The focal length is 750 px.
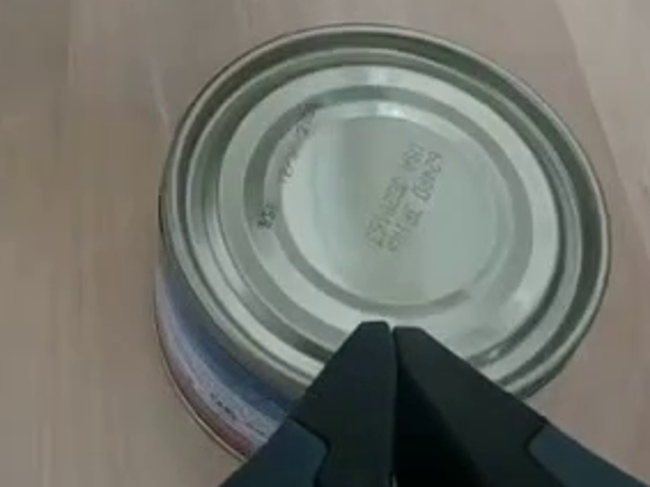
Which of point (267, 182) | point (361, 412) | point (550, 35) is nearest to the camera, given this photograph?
point (361, 412)

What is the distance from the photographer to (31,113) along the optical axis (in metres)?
0.174

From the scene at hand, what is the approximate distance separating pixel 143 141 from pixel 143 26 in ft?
0.121

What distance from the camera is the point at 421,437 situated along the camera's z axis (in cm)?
8.4

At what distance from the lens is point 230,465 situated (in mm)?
144

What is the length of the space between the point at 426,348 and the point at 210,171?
50mm

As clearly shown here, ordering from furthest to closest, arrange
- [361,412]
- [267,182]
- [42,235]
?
[42,235], [267,182], [361,412]

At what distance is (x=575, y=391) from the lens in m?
0.163

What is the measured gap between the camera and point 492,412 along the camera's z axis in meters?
0.077

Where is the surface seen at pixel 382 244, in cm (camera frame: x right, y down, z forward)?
(1.0, 0.0, 12.3)

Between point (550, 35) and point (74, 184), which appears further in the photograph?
point (550, 35)

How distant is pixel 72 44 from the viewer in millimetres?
186

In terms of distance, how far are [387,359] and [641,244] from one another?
0.386 ft

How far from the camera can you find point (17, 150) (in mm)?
169

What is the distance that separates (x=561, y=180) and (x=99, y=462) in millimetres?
100

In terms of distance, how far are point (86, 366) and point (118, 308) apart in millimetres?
14

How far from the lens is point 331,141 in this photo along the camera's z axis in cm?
13.0

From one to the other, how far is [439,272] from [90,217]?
0.083 m

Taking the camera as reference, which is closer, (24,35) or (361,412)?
(361,412)

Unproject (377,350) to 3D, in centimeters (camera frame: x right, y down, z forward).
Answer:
(0.7, 1.4, 9.5)

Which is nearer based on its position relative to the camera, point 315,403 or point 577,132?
point 315,403

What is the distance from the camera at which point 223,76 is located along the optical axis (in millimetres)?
133

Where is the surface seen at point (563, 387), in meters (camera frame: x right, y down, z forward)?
(0.053, 0.032, 0.163)
